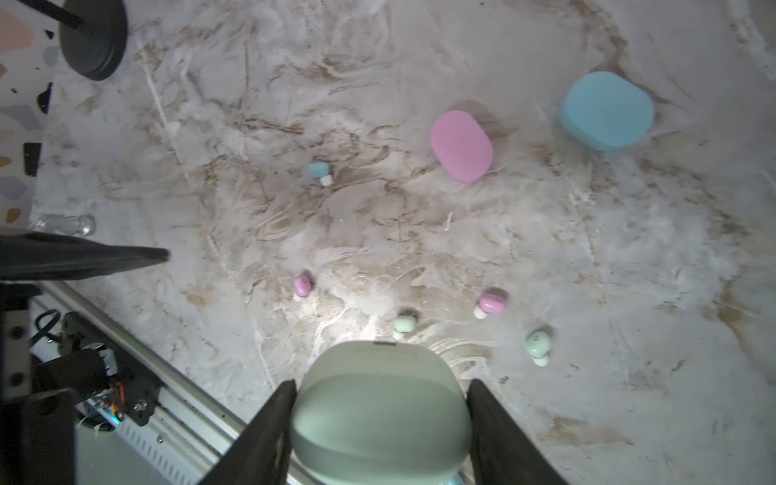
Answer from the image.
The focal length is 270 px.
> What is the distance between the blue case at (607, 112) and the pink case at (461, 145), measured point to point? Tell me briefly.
Approximately 10.4 cm.
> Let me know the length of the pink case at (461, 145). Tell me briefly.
Approximately 6.0 cm.
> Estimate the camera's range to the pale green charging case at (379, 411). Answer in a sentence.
Its depth is about 8.4 cm.
